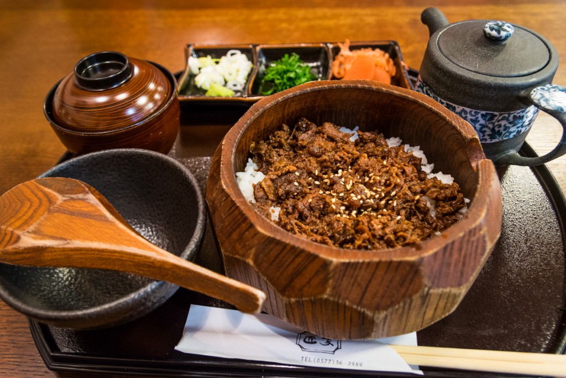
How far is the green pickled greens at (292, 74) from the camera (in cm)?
55.0
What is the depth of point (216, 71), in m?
0.558
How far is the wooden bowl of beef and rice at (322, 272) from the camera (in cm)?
32.0
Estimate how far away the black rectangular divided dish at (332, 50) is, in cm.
57.3
